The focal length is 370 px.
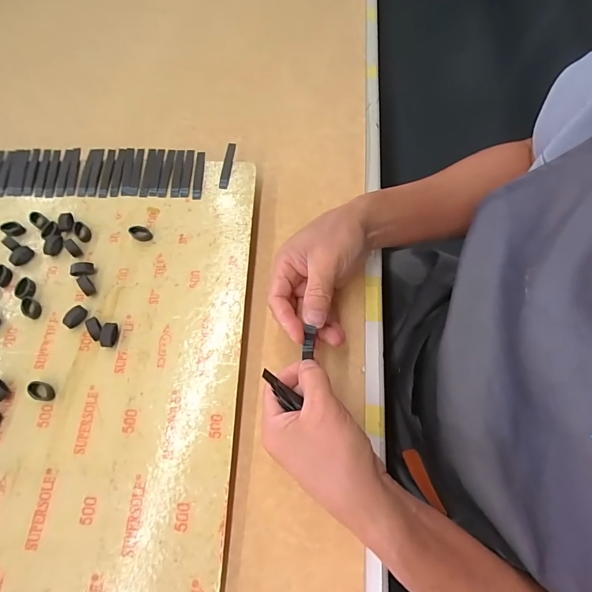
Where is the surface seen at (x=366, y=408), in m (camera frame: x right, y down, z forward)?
(0.060, 0.097, 0.325)

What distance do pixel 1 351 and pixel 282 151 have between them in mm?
356

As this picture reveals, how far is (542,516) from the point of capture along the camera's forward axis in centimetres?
23.2

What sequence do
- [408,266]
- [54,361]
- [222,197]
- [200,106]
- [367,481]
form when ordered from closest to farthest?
[367,481], [54,361], [222,197], [200,106], [408,266]

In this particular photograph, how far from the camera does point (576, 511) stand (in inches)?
7.89

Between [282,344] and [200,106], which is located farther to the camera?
[200,106]

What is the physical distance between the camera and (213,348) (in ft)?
1.073

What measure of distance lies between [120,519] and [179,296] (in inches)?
7.25

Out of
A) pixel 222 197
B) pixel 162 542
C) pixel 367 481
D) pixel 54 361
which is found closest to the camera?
pixel 367 481

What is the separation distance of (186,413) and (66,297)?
0.540ft

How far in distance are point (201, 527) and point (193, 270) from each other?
0.216 meters

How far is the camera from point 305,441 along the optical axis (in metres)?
0.248

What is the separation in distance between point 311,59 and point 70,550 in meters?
0.591

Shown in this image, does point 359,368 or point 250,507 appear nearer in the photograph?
point 250,507

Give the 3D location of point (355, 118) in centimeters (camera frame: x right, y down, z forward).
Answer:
(7.3, -22.2, 45.2)

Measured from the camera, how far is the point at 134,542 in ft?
0.893

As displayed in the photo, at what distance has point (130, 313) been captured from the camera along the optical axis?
0.336 metres

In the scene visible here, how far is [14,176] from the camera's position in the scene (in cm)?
38.6

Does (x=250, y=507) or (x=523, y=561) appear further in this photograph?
(x=250, y=507)

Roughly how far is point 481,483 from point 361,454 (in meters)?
0.109

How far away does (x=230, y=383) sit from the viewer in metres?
0.317

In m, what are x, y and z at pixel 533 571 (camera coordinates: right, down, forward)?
(0.149, 0.173, 0.246)

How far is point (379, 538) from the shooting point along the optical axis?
0.753 feet
